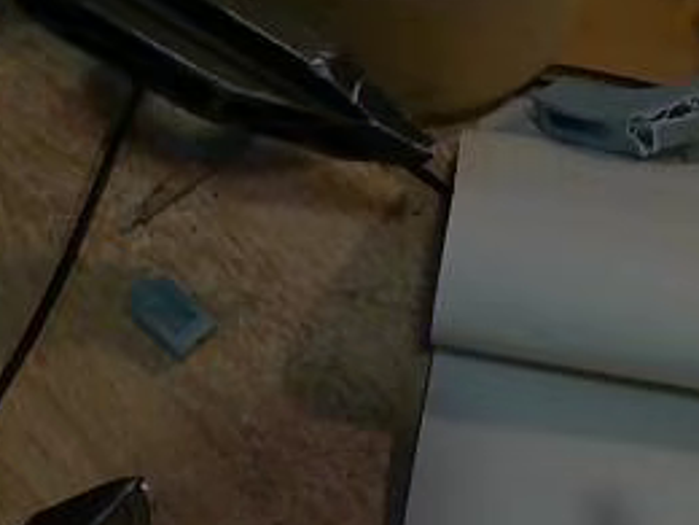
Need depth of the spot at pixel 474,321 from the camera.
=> The spot at pixel 474,321 lies at roughly 0.197 m from the camera.
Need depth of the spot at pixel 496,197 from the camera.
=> The spot at pixel 496,197 lies at roughly 0.210 m from the camera.
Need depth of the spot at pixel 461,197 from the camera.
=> The spot at pixel 461,197 lies at roughly 0.214 m from the camera.
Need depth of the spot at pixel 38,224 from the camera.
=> The spot at pixel 38,224 lies at roughly 0.233 m from the camera.
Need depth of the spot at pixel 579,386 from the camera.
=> The spot at pixel 579,386 lies at roughly 0.189 m from the camera.
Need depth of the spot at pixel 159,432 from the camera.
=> The spot at pixel 159,432 lies at roughly 0.199 m from the camera.
